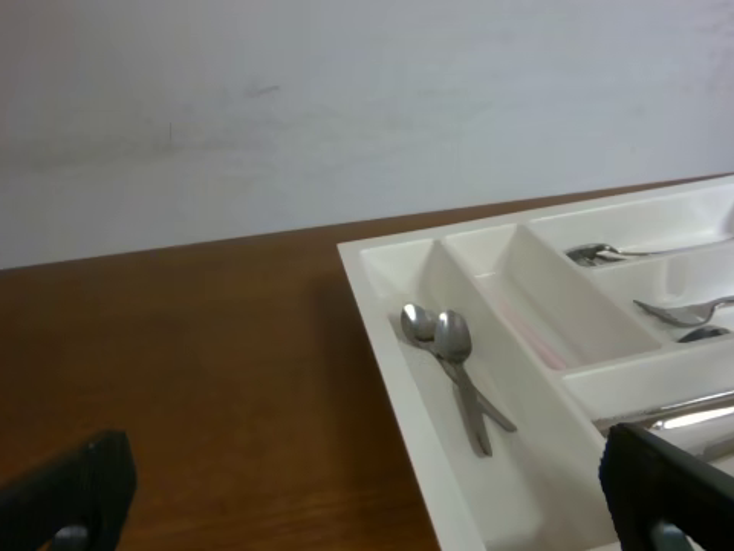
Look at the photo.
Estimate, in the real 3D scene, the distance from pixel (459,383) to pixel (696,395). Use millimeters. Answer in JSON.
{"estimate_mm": 149}
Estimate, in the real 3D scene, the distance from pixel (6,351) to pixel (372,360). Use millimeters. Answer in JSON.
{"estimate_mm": 340}
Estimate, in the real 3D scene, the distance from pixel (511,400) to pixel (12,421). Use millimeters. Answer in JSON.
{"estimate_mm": 363}
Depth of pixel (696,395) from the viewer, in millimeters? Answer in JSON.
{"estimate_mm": 309}
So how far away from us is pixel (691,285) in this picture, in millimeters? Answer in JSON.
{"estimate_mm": 404}
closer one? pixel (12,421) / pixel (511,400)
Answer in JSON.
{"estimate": "pixel (511,400)"}
